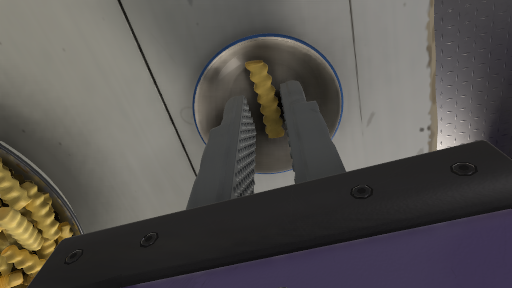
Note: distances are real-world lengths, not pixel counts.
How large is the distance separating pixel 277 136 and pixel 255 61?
0.160ft

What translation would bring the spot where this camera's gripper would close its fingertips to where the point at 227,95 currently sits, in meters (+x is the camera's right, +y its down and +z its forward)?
(-0.024, -0.009, 0.010)

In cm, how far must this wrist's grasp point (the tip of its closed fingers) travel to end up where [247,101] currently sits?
1.8

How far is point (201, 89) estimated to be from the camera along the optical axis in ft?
0.569

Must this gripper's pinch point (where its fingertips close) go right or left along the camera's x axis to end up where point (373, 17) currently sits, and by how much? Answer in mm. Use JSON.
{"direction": "right", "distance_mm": 61}

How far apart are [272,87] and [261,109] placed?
0.015 metres

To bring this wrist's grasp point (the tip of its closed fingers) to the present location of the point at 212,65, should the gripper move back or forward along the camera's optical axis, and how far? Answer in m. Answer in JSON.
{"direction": "back", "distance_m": 0.020}

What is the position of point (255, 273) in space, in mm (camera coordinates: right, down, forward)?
(0, 23, 56)

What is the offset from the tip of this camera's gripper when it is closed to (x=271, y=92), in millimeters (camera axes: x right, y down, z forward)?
(3, -9, 1)

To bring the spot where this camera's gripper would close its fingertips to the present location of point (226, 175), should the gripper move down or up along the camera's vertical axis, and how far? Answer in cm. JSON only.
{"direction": "down", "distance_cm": 3.3}

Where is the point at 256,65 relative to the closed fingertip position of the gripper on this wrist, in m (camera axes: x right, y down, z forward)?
(-0.006, -0.023, -0.007)

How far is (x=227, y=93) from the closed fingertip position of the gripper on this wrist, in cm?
2.8

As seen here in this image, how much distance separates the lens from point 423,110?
20.7cm

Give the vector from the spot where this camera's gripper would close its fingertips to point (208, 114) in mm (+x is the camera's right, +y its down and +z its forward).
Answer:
(-35, 3, 6)

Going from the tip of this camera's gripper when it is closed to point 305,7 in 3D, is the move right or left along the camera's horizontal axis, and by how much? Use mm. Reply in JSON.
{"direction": "right", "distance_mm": 21}

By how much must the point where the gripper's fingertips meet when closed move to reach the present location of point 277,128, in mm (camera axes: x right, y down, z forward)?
(7, 12, 12)

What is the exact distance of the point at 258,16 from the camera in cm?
17.9

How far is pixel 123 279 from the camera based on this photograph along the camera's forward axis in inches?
2.61

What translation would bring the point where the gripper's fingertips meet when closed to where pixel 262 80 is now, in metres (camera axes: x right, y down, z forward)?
(-0.003, -0.015, -0.003)
